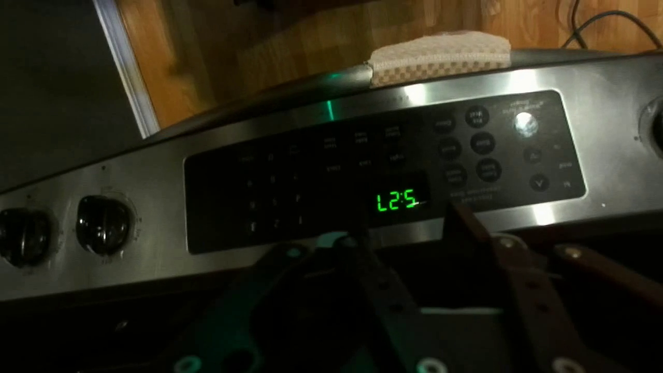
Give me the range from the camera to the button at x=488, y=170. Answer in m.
about 0.290 meters
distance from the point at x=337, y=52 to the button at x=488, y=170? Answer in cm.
about 92.8 centimeters
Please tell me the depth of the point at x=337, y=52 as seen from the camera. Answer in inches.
about 44.3 inches
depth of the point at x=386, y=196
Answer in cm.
about 29.7 centimeters
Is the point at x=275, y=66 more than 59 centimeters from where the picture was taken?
yep
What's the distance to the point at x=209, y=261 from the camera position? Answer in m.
about 0.309 meters
